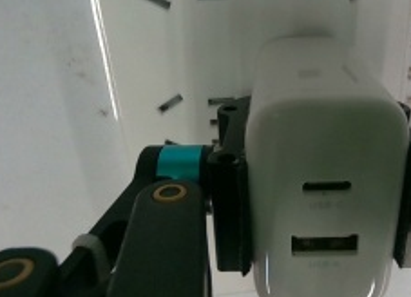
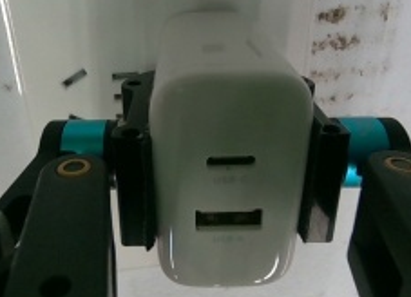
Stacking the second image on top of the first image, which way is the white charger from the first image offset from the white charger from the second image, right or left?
Right.

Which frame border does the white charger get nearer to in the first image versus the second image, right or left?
Right.

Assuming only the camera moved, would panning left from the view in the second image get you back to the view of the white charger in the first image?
Yes.

